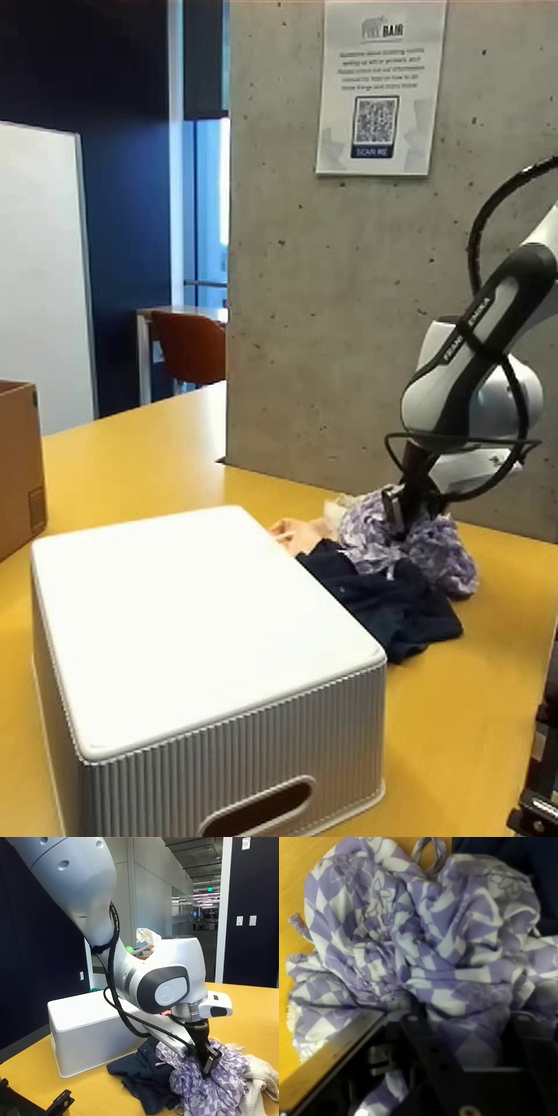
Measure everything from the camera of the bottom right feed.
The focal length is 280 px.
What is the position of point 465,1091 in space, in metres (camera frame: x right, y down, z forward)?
(0.013, 0.031, 0.078)

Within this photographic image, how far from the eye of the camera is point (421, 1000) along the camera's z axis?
135 millimetres

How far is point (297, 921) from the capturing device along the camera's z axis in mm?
211

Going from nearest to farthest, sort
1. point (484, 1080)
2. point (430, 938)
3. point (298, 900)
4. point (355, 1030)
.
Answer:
point (484, 1080)
point (355, 1030)
point (430, 938)
point (298, 900)

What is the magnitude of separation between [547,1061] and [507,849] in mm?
140

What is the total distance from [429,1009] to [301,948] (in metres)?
0.144

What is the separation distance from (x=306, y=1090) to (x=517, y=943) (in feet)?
0.369

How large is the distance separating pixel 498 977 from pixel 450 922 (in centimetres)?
3.3

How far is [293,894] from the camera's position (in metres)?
0.205

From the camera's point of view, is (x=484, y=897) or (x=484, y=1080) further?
(x=484, y=897)

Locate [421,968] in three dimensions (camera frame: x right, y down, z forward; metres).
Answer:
(0.001, -0.004, 0.136)

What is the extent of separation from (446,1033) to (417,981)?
0.095 feet

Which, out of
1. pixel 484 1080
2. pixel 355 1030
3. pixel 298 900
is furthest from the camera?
pixel 298 900

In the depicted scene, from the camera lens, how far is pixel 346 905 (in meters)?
0.148

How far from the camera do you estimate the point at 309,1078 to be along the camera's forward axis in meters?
0.085

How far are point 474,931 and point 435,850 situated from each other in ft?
0.285

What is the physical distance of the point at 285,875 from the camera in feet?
0.649

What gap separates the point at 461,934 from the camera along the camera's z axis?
132 millimetres

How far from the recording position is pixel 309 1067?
9.0 centimetres

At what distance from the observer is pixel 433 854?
193 millimetres

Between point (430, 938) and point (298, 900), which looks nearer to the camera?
point (430, 938)

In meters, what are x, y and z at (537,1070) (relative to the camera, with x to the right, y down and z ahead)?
(0.036, 0.028, 0.088)

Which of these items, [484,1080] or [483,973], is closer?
[484,1080]
